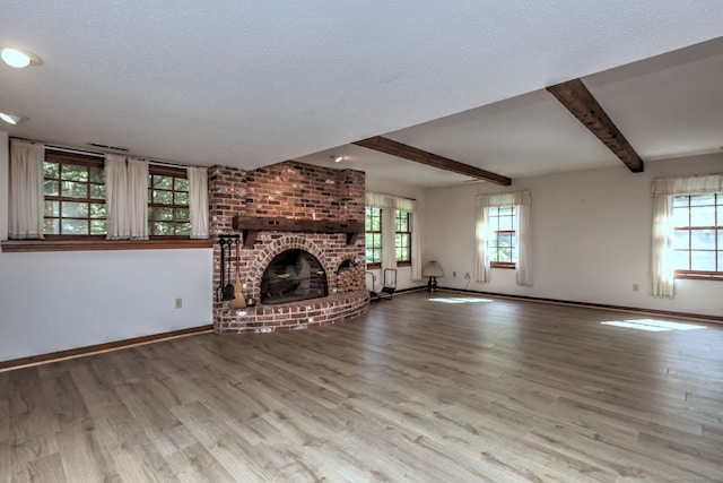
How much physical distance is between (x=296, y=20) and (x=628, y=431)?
301 cm

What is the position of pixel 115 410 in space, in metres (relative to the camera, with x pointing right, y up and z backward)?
(-1.77, -1.21, -2.54)

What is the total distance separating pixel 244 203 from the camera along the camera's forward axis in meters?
5.01

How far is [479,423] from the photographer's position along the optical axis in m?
2.32

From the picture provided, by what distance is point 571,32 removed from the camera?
173cm

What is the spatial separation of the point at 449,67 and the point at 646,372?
3.19 metres

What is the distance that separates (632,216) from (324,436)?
621 centimetres

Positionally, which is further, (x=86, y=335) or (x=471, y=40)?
(x=86, y=335)

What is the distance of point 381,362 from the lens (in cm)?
347

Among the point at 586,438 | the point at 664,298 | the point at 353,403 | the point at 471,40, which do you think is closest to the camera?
the point at 471,40

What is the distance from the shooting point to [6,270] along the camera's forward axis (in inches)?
133

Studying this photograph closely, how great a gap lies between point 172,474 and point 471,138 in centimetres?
423

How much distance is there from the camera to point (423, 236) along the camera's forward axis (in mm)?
8500

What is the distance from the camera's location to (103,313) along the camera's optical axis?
12.9ft

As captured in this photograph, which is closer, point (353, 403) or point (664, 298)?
point (353, 403)

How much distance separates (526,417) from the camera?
7.82ft

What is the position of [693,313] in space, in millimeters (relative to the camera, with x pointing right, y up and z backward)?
(5059, -1103, -5379)

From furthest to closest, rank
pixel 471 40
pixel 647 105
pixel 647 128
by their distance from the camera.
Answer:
pixel 647 128 → pixel 647 105 → pixel 471 40

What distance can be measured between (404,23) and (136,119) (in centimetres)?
244

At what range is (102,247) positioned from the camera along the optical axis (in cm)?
390

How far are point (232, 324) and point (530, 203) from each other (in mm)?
5832

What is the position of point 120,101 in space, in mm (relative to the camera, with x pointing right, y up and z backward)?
(-1753, 1018, -2562)
